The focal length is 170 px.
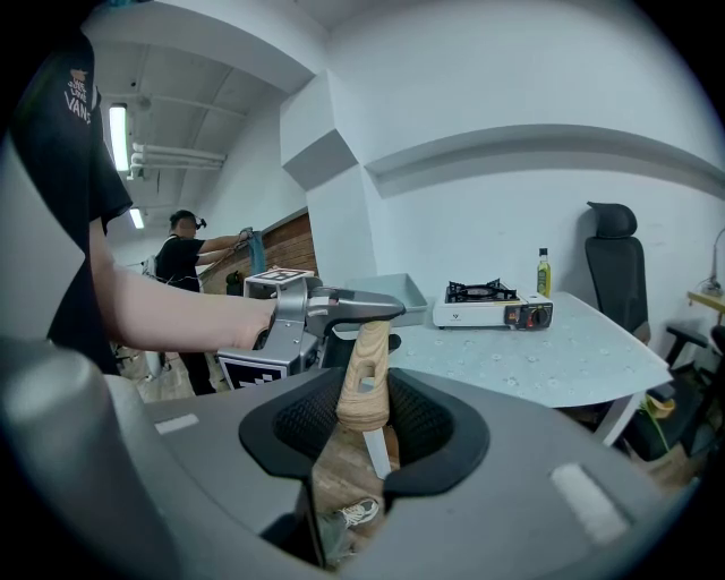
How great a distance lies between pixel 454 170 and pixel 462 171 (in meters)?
0.040

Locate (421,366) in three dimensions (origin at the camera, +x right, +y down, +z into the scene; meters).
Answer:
(0.121, 0.169, 0.342)

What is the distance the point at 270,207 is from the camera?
1.269 meters

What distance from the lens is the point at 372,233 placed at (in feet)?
2.619

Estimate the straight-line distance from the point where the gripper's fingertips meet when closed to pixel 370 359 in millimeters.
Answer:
14

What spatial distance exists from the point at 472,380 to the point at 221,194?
3.052 m

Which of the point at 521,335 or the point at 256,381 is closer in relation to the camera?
the point at 256,381

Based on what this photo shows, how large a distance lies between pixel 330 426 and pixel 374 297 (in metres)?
0.133

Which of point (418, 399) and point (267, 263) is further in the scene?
point (267, 263)

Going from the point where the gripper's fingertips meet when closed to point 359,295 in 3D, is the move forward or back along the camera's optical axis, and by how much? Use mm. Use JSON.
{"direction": "forward", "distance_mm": 85}

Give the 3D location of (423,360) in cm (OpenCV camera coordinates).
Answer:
(12.9, 16.5, 36.0)

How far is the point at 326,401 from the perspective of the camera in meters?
0.086

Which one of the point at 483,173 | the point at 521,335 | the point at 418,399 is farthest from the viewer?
the point at 483,173

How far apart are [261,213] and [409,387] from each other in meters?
1.763

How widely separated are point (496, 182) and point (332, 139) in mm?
801

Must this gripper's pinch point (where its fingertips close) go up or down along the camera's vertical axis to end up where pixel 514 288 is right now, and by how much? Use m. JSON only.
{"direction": "up", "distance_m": 0.053}

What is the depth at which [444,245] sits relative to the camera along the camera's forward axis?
81.2 centimetres

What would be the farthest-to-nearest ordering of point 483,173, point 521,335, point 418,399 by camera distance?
point 483,173, point 521,335, point 418,399

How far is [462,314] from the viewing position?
1.434 feet

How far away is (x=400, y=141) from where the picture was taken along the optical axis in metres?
0.642

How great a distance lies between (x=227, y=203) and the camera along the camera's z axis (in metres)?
1.704

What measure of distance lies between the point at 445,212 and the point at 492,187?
26.1 centimetres

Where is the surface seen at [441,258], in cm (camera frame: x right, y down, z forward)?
(38.8, -15.2, 83.5)

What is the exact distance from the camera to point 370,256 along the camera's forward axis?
823mm

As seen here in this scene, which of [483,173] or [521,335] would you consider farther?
[483,173]

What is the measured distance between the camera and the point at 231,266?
7.282 ft

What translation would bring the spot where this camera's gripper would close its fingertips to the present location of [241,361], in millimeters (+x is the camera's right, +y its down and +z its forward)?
(-92, 6, 7)
